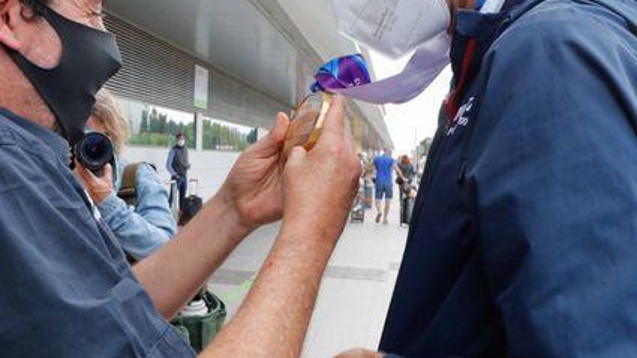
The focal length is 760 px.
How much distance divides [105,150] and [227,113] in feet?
67.4

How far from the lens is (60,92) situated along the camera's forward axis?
130cm

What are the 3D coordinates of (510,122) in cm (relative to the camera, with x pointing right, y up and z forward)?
(24, 7, 101)

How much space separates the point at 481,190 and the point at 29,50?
2.57ft

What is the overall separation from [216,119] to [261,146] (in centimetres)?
2056

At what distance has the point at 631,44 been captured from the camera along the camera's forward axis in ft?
3.52

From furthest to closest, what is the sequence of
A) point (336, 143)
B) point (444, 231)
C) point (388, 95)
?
1. point (388, 95)
2. point (336, 143)
3. point (444, 231)

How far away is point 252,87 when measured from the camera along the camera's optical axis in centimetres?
2802

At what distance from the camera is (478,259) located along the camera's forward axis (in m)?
1.11

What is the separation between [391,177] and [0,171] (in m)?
18.6

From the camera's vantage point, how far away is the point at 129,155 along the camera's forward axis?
13.8m

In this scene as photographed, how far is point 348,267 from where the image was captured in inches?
432

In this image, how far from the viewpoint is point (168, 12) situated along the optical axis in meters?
13.0

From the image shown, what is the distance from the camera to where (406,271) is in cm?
122

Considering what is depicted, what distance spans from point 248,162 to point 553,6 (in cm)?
91

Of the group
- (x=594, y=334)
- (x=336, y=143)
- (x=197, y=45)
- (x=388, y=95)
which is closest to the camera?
(x=594, y=334)

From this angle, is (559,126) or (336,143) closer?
(559,126)

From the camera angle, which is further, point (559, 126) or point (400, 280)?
point (400, 280)

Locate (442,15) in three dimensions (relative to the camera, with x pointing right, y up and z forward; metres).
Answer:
(0.24, 0.32, 1.53)

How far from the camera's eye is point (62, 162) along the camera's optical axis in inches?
44.8

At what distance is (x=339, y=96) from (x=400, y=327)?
502mm

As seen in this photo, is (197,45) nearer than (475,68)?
No

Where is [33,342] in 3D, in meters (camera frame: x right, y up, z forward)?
(-0.36, -0.21, 0.92)
